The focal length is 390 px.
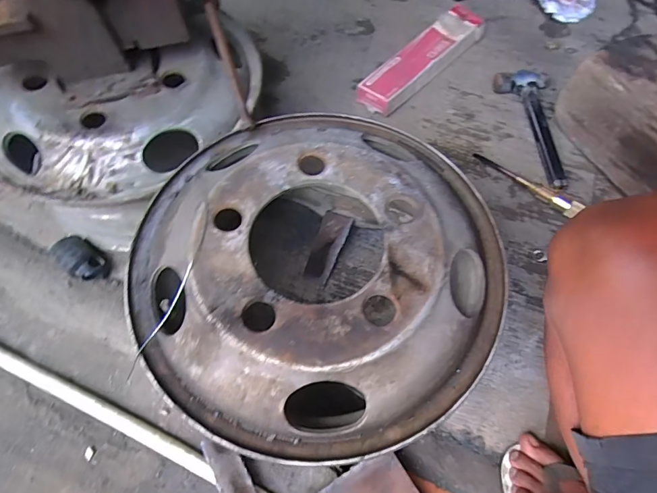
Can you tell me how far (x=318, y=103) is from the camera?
0.817m

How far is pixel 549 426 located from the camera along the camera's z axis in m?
0.535

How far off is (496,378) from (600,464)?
29.6cm

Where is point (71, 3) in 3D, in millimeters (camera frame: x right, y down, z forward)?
(-299, -282, 453)

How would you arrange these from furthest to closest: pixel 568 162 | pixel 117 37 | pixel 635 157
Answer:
1. pixel 568 162
2. pixel 635 157
3. pixel 117 37

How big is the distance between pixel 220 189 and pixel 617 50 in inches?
27.56

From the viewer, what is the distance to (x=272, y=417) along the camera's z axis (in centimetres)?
37.2

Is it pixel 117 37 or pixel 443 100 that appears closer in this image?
pixel 117 37

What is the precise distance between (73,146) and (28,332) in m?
0.300

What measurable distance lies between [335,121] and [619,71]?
48.0 cm

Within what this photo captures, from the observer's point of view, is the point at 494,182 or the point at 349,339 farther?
the point at 494,182

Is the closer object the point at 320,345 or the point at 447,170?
the point at 320,345

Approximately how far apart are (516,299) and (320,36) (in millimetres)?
723

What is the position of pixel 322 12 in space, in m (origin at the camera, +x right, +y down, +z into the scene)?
(-0.015, -0.560, 0.933)

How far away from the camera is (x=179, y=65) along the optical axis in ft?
1.879

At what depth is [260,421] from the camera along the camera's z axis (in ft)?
1.230

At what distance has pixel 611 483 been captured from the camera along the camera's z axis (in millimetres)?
274

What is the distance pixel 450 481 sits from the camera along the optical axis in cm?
50.1

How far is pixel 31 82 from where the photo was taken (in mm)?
557

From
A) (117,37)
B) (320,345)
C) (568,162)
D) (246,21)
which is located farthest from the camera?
(246,21)

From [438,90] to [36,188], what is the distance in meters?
0.742

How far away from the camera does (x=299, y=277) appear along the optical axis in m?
0.639

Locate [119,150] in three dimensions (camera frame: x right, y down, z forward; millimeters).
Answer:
(-281, -130, 525)
